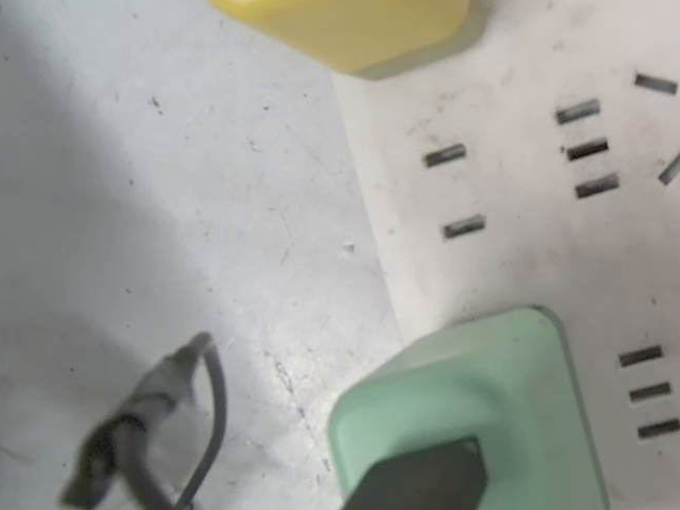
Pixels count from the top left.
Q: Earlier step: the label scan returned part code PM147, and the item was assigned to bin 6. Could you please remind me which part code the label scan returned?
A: Part code PM147.
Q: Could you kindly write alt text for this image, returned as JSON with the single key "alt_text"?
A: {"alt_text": "Close-up of a white power strip on a grey surface, with a pale green block, part of a yellow block and a blurry grey cable."}
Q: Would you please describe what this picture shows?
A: A white power strip lies on a grey surface, with a pale green block and part of a yellow block over it, and a blurry grey cable at the lower left.
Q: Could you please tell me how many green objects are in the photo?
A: There is one green object in the photo.
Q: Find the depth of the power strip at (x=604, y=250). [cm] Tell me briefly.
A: 12.6 cm from the camera.
